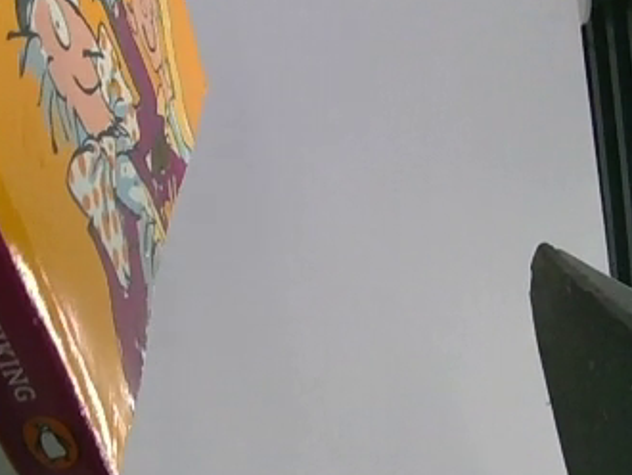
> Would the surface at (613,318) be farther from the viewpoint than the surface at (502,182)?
nope
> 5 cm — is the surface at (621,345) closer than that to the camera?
nope
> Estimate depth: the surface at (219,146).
The surface at (219,146) sits about 81.9 cm away.
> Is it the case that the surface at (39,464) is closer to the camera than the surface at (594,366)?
yep
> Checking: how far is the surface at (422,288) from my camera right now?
It's about 86.9 cm away.
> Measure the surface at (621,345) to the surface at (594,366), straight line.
Looks like 1.2 cm.
